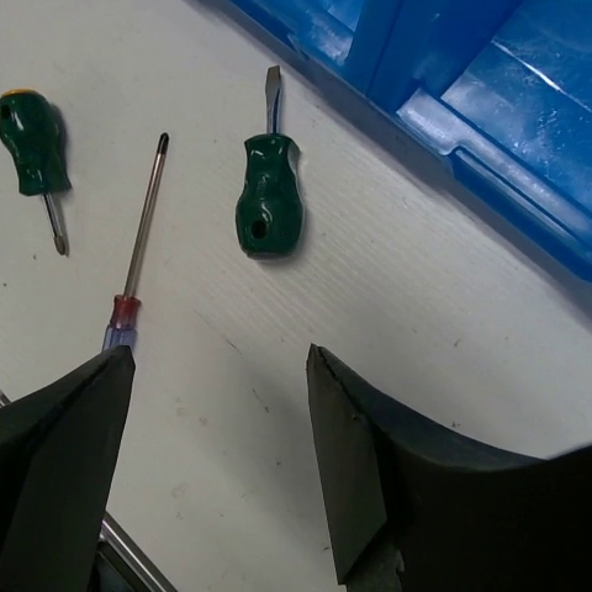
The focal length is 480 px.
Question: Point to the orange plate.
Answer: I can't answer that: there isn't an orange plate in the photo.

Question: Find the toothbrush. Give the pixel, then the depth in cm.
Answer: There isn't a toothbrush in this view.

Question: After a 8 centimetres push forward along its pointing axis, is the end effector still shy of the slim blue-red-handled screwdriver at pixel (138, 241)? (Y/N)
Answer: Y.

